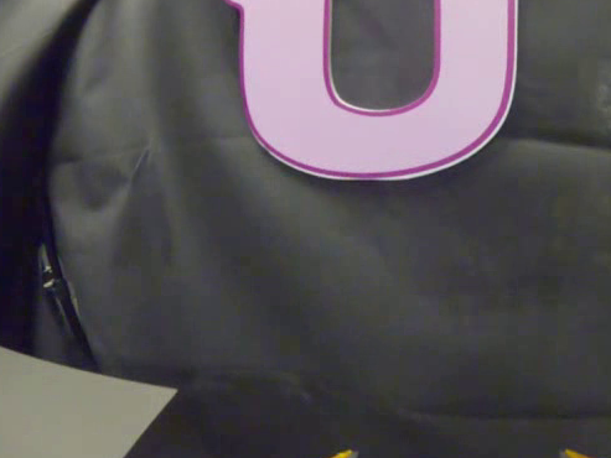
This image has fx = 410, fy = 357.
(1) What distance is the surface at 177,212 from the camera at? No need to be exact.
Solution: The camera is 47 centimetres from the surface at 177,212.
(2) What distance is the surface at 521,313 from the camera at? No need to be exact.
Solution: The camera is 34 centimetres from the surface at 521,313.
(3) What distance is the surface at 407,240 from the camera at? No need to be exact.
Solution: The camera is 36 centimetres from the surface at 407,240.
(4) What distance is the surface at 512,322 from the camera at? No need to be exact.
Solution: The camera is 34 centimetres from the surface at 512,322.
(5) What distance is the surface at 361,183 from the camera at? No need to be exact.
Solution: The camera is 37 centimetres from the surface at 361,183.
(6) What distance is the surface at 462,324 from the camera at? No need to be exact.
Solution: The camera is 36 centimetres from the surface at 462,324.
